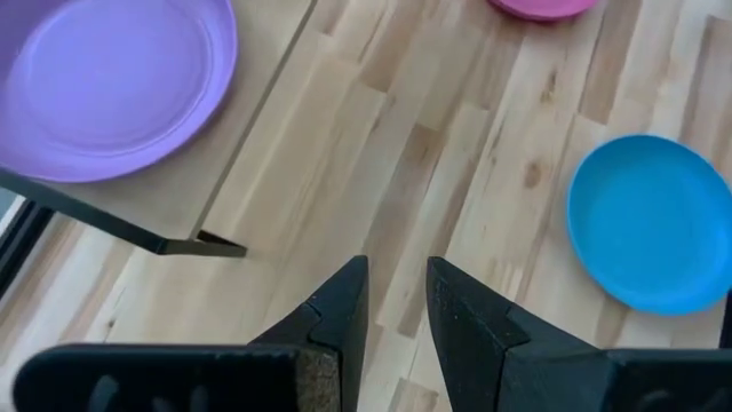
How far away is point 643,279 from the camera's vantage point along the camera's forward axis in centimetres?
40.8

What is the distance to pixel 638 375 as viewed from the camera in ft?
0.117

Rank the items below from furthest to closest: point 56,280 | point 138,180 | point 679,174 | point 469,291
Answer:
point 679,174
point 56,280
point 138,180
point 469,291

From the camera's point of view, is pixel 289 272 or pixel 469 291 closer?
pixel 469 291

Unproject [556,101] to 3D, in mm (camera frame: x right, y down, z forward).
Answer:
(235, -135, 459)

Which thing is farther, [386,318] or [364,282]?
[386,318]

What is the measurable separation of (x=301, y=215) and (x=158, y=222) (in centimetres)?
17.4

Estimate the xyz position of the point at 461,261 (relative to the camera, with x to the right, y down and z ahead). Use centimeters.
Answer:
(10.4, 5.8, 41.2)

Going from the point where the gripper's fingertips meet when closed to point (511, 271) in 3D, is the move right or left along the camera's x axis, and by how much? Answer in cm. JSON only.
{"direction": "right", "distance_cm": 15.0}

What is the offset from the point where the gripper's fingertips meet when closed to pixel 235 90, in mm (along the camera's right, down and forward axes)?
(-111, -108, 169)

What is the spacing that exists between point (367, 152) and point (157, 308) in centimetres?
28.2

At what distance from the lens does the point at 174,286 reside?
390 millimetres

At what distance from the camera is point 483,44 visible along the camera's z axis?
47.0cm

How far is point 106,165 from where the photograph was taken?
253 mm

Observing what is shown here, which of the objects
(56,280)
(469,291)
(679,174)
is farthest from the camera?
(679,174)

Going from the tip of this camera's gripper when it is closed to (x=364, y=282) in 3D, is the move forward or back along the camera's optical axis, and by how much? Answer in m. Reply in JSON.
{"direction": "back", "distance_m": 0.021}

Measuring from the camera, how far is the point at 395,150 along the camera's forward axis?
17.10 inches

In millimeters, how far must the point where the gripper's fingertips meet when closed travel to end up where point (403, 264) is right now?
303

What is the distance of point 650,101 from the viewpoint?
0.468m

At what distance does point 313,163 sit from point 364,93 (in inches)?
4.18

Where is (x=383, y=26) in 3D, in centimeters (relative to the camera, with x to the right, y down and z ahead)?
(1.9, -23.1, 46.6)

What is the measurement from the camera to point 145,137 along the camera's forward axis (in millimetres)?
262

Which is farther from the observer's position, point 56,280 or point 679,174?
point 679,174

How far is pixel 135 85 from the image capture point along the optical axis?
274mm

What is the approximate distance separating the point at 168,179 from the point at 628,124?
20.25 inches

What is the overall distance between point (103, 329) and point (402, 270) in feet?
1.038

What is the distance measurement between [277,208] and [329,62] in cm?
19.1
